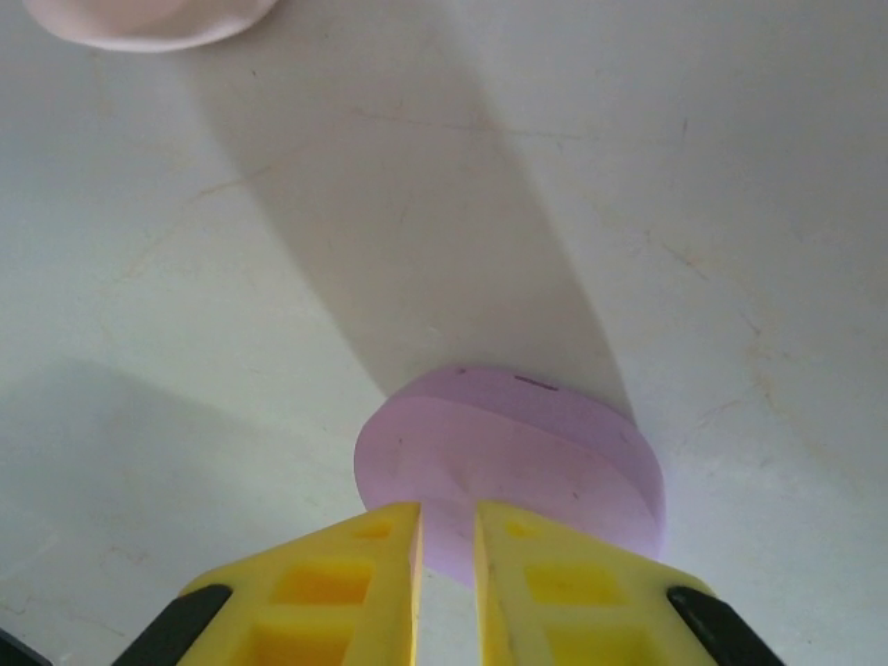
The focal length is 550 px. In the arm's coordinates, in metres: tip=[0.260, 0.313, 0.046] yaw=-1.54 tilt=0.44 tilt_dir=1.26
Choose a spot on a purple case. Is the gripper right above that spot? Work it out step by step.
Purple case: at (514, 459)
Where the gripper would land: (467, 501)
Error right in the image ≈ 0.008 m
Error up in the image ≈ 0.012 m
Image right, in the arm's axes = (cos(yaw), sin(yaw)) = (cos(-1.54), sin(-1.54)) = (0.031, -1.000)
Image up, in the arm's axes = (-sin(yaw), cos(yaw)) = (1.000, 0.031)
Move = error right · image right + error up · image up = 0.008 · (0.031, -1.000) + 0.012 · (1.000, 0.031) = (0.012, -0.008) m
Goal = tip + move = (0.260, 0.313) + (0.012, -0.008) = (0.272, 0.305) m
Distance to move = √(0.012² + (-0.008)²) = 0.014 m
Lined up (within 0.02 m)? 0.014 < 0.02, so yes
